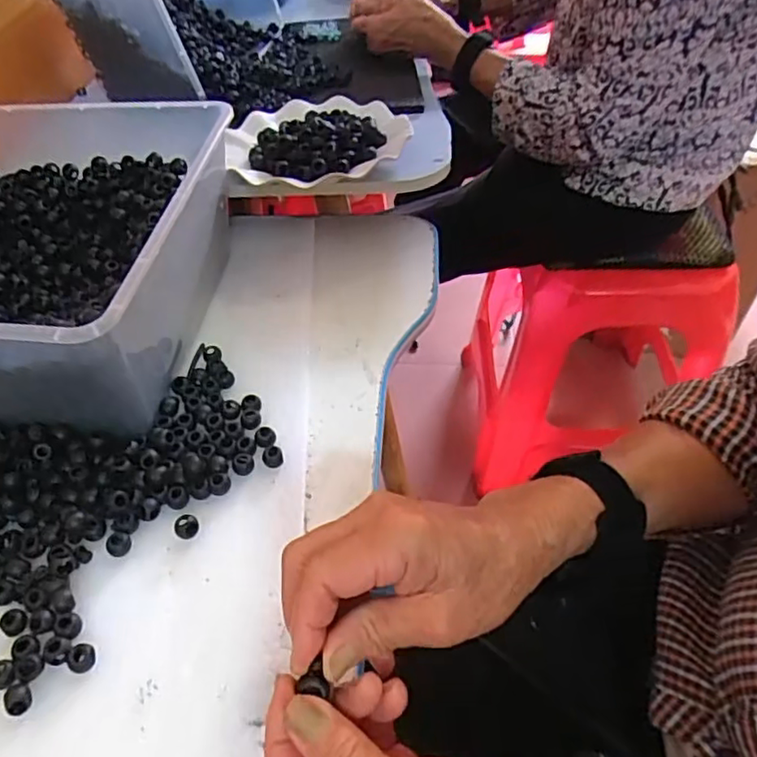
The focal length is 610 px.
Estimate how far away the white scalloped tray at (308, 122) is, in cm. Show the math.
Opposite edges: (225, 154), (412, 133)
Physical size ≈ 18.7 cm
Size in the image = √((412 − 225)² + (154 − 133)²) = 188 px
Depth = focal length × physical size ÷ size in the image = 610 × 18.7 ÷ 188 = 60.7 cm
